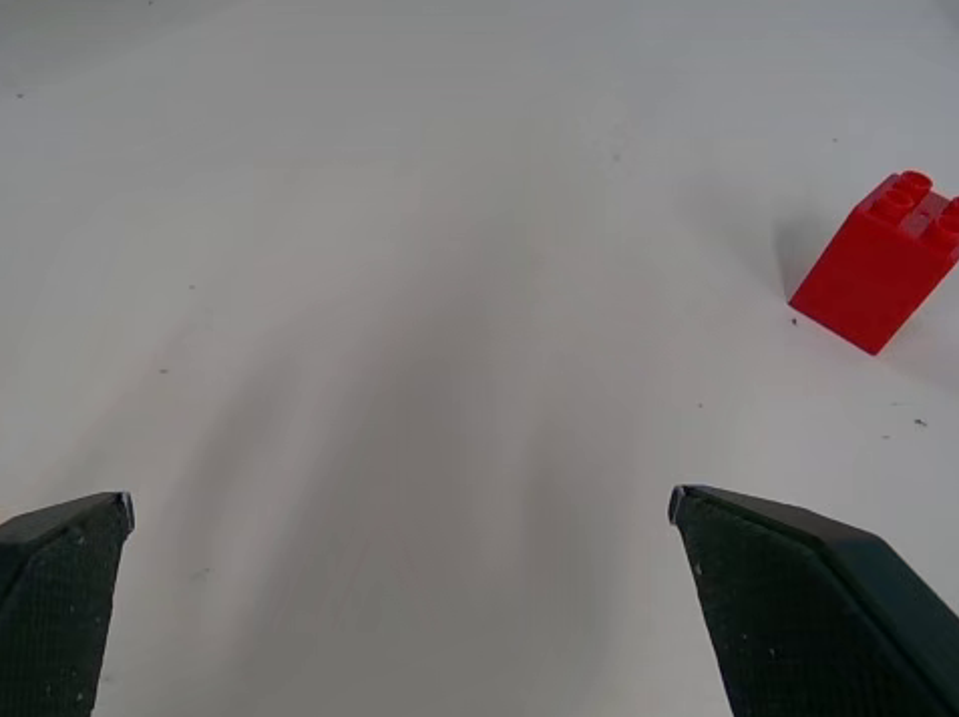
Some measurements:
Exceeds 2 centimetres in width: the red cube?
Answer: yes
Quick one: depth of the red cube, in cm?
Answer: 22.4 centimetres
